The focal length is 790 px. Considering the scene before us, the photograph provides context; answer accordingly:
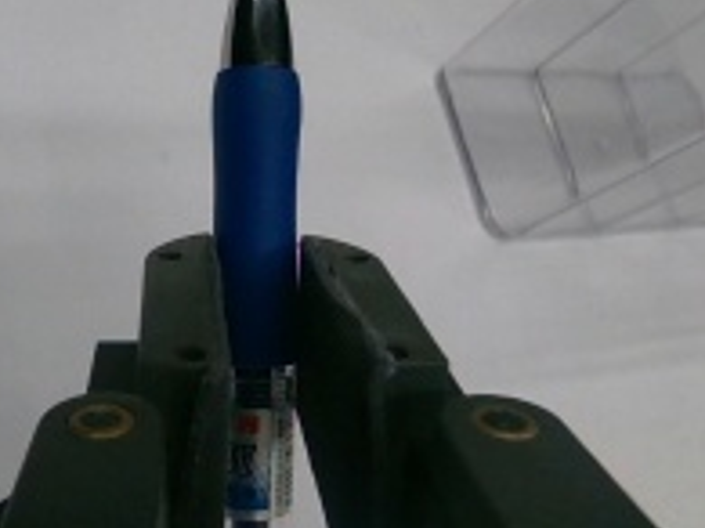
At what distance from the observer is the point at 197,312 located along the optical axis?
8.7 centimetres

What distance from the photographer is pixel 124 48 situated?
0.655ft

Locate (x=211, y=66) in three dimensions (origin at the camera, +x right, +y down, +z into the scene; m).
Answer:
(-0.039, -0.054, 0.213)

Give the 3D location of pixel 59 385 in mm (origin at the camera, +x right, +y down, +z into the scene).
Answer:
(-63, 26, 161)

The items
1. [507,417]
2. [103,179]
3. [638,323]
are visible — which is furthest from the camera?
[638,323]

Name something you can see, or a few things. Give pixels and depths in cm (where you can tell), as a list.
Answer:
- clear holder (703,63)
- blue pen (258,171): 9.9 cm

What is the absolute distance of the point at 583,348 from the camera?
25.0cm

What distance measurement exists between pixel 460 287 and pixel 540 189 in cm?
4.1

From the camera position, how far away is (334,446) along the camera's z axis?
9.1cm

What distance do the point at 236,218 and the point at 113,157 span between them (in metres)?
0.100

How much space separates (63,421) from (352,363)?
0.032 metres

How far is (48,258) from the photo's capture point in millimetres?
169

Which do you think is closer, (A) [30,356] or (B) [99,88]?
(A) [30,356]

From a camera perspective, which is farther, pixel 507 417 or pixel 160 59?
pixel 160 59

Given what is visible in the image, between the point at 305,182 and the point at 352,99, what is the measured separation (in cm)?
3.5

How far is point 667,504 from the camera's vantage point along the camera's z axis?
246 millimetres

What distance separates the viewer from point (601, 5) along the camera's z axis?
215 mm

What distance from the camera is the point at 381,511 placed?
83 mm
